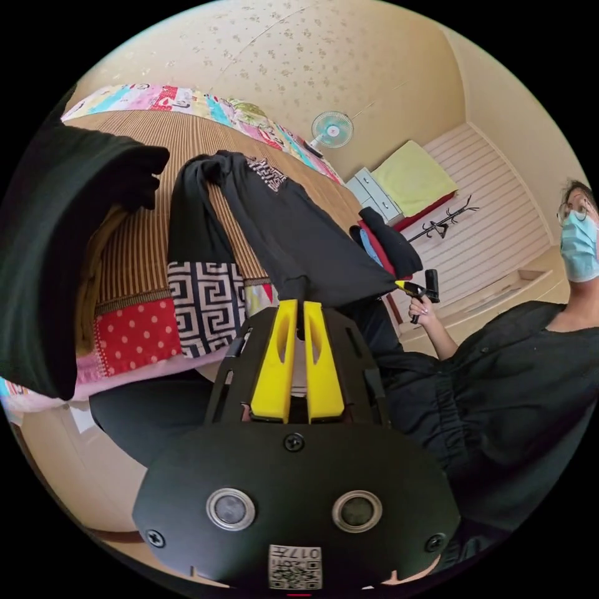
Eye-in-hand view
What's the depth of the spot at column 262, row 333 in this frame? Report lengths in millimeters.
About 94 millimeters from the camera.

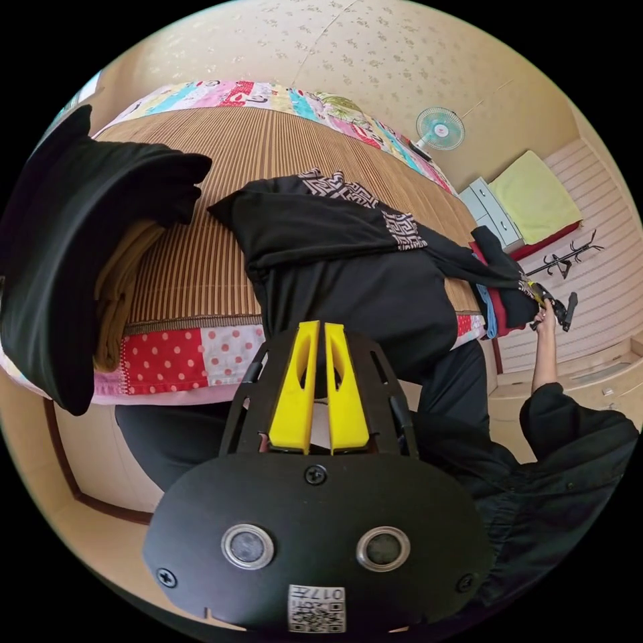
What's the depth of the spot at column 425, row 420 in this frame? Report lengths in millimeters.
About 401 millimeters from the camera.

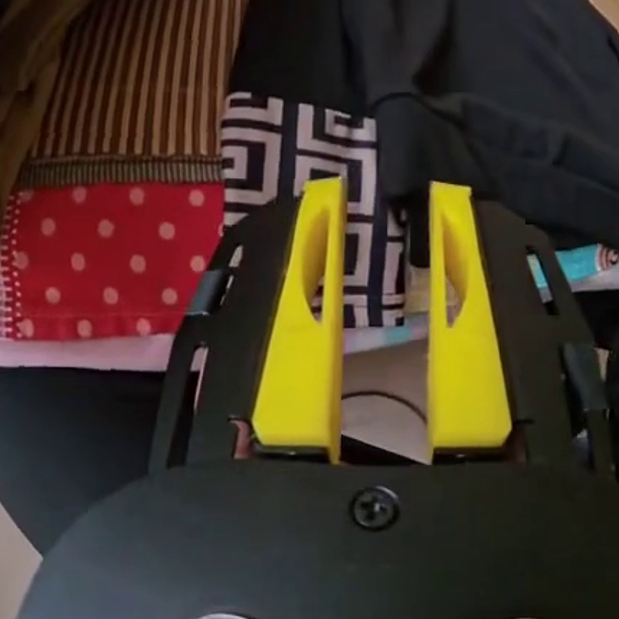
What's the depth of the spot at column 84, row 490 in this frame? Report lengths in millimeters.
About 175 millimeters from the camera.

